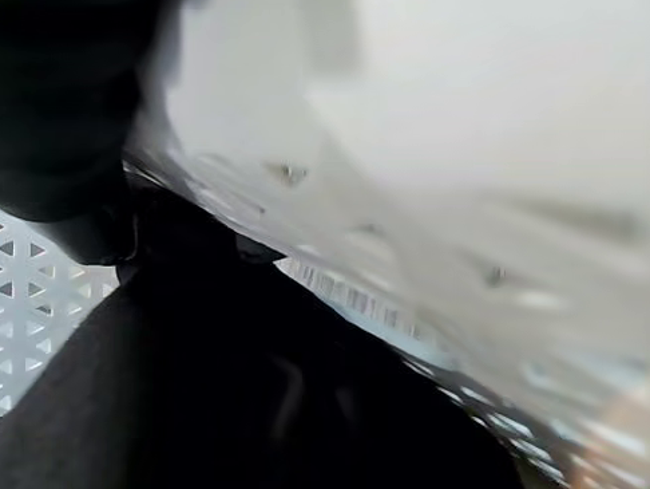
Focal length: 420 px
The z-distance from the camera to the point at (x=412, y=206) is 58 millimeters.
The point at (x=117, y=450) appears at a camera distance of 64 millimeters.
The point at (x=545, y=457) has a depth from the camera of 79 millimeters.
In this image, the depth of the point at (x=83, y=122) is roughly 65 millimeters.
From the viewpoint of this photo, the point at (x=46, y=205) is 77 millimeters away.
